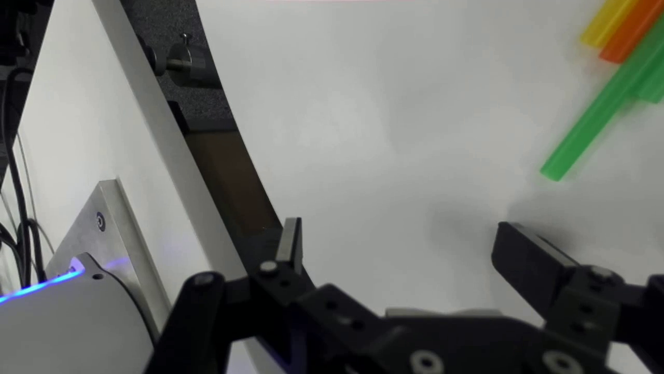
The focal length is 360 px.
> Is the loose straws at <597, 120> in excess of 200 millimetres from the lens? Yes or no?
no
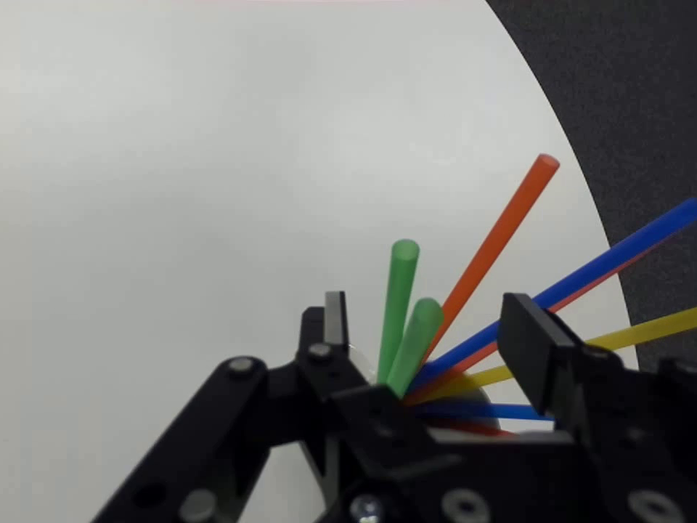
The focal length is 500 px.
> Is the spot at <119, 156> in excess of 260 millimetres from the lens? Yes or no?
yes
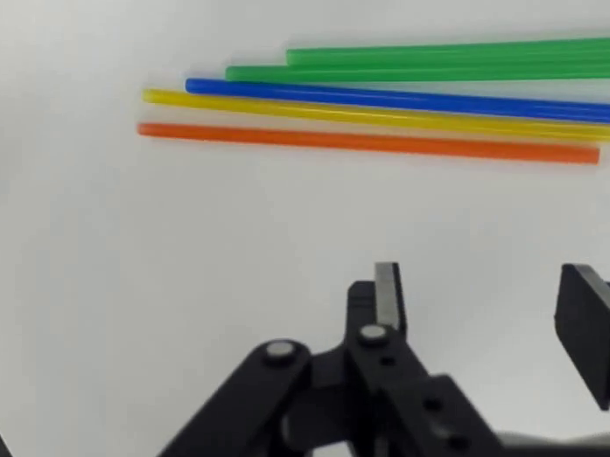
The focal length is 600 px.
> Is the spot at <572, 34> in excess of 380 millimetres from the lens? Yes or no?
no
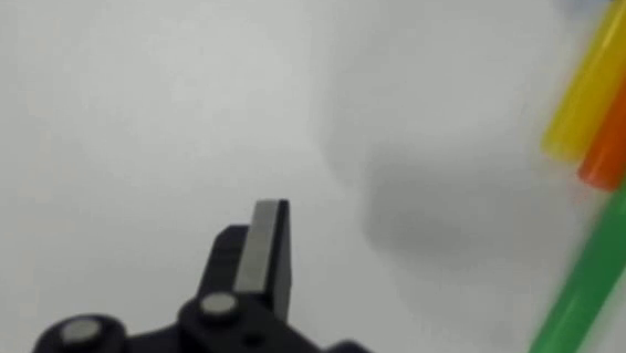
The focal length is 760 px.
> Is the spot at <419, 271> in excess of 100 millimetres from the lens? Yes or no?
yes
